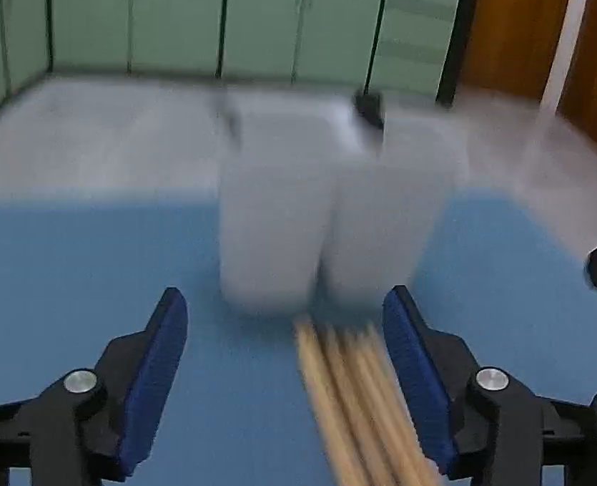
Question: Could you check if the point at (54,192) is closer to the camera than 0.79 meters? Yes or no?
Answer: No

Question: Could you check if the point at (485,39) is closer to the camera than 1 meter? Yes or no?
Answer: No

Question: Could you check if the point at (322,30) is closer to the camera than 0.8 meters? Yes or no?
Answer: No

